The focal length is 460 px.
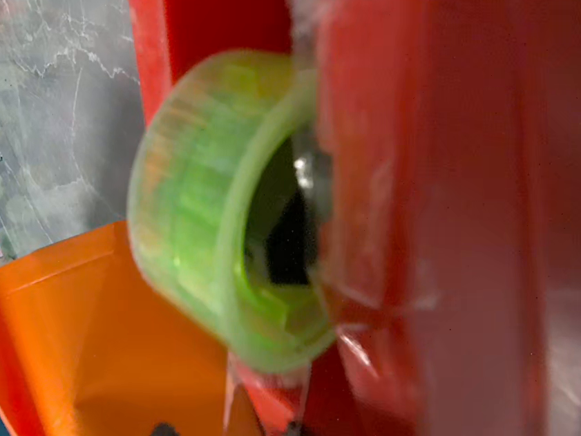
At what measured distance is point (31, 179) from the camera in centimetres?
40.5

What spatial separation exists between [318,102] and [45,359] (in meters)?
0.164

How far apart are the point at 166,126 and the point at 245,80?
0.041 ft

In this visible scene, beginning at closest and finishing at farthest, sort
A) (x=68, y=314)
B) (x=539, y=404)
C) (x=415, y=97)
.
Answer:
(x=415, y=97), (x=539, y=404), (x=68, y=314)

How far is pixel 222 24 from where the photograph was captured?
74 millimetres

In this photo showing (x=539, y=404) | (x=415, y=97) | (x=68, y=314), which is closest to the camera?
(x=415, y=97)

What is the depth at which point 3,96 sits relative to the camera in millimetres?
415

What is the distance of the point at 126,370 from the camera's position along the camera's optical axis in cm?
17.8

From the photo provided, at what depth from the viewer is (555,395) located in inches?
3.76

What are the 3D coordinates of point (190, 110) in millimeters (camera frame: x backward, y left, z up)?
(-60, 14, 14)

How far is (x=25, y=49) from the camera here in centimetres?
32.7

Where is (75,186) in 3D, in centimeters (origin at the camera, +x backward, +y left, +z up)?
(-32.0, 15.9, 2.2)

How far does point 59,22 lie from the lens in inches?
10.51

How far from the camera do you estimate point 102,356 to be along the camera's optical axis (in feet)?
0.570

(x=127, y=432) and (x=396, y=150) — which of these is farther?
(x=127, y=432)

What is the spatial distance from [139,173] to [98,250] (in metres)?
0.127

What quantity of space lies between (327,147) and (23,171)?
46.3cm

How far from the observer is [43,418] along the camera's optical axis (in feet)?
0.561

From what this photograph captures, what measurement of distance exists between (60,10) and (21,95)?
137 millimetres

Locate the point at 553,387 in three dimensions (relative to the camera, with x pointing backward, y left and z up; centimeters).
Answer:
(-9.3, -4.5, -2.7)

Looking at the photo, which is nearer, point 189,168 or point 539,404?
point 189,168

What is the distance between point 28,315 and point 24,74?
10.16 inches

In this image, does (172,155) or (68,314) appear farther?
(68,314)
